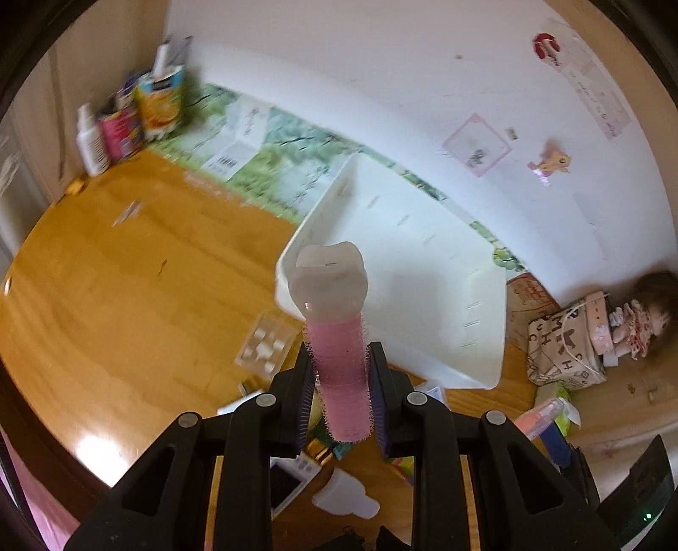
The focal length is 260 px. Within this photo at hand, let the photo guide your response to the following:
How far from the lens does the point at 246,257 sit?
12.20 inches

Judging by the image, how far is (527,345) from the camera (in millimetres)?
454

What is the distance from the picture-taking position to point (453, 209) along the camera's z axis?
1.183 feet

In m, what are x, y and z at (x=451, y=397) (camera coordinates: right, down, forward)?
(0.167, 0.171, 0.337)

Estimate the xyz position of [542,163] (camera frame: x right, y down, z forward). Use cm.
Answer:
(26.5, -15.7, 23.6)

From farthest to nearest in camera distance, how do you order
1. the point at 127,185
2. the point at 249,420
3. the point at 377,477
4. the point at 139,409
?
the point at 127,185, the point at 377,477, the point at 139,409, the point at 249,420

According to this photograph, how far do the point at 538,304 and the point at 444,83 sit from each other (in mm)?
464

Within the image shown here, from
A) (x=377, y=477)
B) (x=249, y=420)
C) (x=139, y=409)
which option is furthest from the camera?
(x=377, y=477)

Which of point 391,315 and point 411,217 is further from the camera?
point 411,217

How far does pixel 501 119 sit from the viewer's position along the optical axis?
22.2 centimetres

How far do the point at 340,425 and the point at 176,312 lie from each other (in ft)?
0.769

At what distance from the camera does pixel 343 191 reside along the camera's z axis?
0.397m

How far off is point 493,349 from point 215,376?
35.2cm

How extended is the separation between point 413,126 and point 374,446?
1.322 feet

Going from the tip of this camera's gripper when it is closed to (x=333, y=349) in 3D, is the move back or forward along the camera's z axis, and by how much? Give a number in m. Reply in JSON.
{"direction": "back", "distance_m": 0.039}

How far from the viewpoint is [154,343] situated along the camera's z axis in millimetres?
227

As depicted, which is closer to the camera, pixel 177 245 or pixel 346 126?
pixel 177 245

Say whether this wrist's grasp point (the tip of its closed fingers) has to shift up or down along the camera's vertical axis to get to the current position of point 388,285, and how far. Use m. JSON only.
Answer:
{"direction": "up", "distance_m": 0.032}

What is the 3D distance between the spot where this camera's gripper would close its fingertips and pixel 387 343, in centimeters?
13.4

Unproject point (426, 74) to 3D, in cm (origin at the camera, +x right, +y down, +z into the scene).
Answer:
(10.1, -24.1, 21.7)

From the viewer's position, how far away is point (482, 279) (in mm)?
407

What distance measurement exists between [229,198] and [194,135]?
0.173 meters

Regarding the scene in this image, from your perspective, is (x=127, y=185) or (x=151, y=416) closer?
(x=151, y=416)

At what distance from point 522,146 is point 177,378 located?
0.489 m

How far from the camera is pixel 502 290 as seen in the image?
1.147ft

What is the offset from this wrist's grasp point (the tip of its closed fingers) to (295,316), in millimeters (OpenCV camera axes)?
(-52, 4, 172)

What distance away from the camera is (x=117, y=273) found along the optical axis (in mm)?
234
